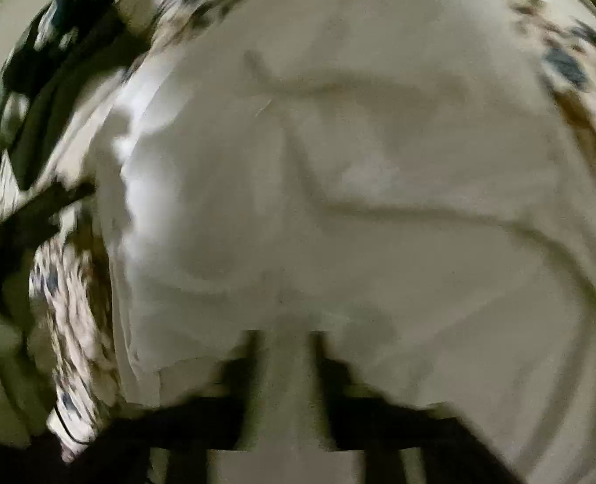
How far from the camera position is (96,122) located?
247mm

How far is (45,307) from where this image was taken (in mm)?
294

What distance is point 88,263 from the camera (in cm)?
23.5

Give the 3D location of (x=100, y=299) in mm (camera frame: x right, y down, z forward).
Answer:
(-205, 55, 226)

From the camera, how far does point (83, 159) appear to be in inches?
9.90

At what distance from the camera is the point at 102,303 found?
22.6cm

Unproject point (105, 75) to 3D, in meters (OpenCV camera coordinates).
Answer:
(-0.236, -0.225, 0.236)

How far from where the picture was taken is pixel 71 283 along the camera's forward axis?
0.251 metres

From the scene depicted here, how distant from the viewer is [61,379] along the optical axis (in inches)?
11.14

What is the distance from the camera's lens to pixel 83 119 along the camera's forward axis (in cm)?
26.4

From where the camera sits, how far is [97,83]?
242 millimetres
